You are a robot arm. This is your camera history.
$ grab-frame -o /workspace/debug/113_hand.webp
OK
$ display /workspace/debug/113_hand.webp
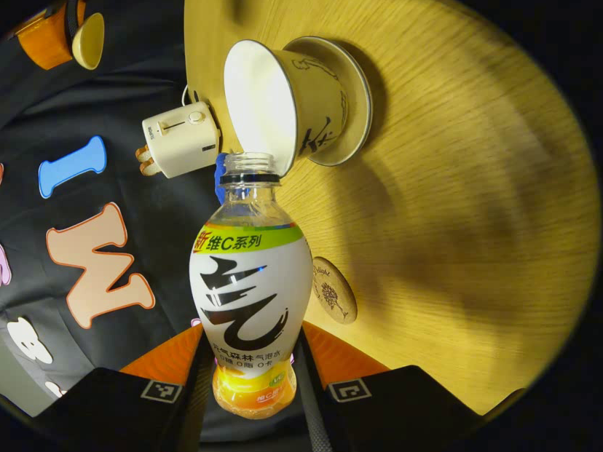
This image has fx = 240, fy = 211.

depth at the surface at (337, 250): 0.22 meters
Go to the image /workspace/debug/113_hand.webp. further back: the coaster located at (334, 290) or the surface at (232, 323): the coaster located at (334, 290)
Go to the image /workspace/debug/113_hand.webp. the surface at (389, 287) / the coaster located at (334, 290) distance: 0.10 meters
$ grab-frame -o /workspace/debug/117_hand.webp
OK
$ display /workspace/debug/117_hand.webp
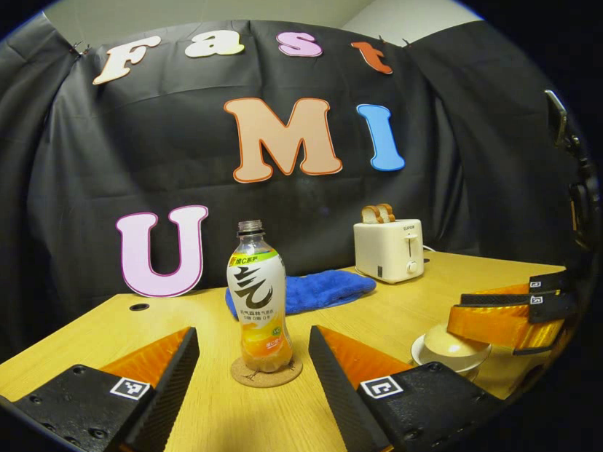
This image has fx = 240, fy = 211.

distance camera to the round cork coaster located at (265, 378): 0.21 meters
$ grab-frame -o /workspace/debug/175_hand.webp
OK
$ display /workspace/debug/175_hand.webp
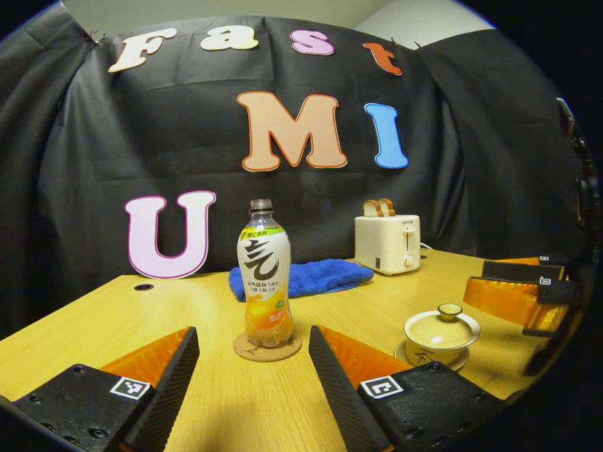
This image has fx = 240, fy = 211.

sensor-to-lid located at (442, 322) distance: 0.18 meters
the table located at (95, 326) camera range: 0.23 meters
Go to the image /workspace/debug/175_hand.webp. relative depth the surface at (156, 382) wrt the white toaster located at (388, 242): -0.48 meters
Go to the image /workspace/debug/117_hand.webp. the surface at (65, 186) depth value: 0.42 meters
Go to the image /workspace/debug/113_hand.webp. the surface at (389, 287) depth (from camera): 0.17 meters
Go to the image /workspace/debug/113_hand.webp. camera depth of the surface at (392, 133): 0.11 meters
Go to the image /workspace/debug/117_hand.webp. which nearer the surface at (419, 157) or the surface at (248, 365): the surface at (248, 365)
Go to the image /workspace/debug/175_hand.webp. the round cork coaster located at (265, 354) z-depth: 0.24 meters
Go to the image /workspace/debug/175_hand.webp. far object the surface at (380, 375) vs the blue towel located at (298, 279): the blue towel located at (298, 279)
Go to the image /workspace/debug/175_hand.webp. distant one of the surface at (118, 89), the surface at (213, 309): the surface at (118, 89)
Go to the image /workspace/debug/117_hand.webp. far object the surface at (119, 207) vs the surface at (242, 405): the surface at (119, 207)
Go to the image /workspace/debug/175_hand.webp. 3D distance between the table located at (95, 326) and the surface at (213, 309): 0.23 meters
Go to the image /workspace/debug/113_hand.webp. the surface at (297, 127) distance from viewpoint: 0.08 meters
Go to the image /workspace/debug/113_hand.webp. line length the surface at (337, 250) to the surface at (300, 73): 0.18 meters
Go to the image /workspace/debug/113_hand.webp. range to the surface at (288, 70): 0.06 meters
